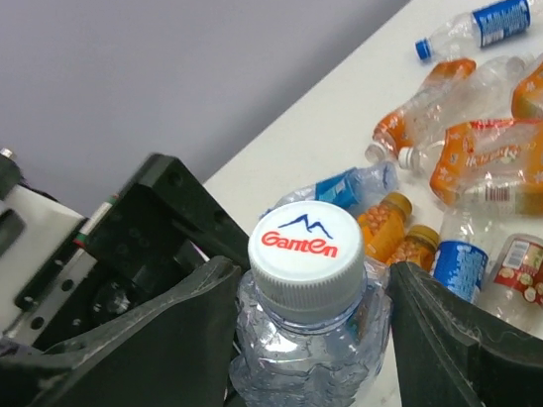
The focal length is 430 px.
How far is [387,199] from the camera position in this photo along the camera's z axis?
539 mm

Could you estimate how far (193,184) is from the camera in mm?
236

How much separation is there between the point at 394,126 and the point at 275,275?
519 mm

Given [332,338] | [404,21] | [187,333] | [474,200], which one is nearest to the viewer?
[187,333]

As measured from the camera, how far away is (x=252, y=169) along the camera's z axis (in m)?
0.745

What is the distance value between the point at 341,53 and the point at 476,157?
16.96 inches

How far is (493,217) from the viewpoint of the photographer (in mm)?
469

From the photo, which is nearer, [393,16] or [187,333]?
[187,333]

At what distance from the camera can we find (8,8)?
55.1 cm

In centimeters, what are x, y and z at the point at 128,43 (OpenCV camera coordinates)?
(-20.0, -22.7, 63.8)

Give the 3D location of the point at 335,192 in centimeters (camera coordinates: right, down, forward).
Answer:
(8.9, -1.5, 58.5)

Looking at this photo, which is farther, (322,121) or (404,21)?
(404,21)

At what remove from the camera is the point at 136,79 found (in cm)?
66.9

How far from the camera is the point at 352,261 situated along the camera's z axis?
0.107 m

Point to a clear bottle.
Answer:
(306, 352)

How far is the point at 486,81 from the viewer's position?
561mm

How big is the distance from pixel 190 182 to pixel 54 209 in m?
0.064

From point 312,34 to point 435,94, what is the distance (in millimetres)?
299
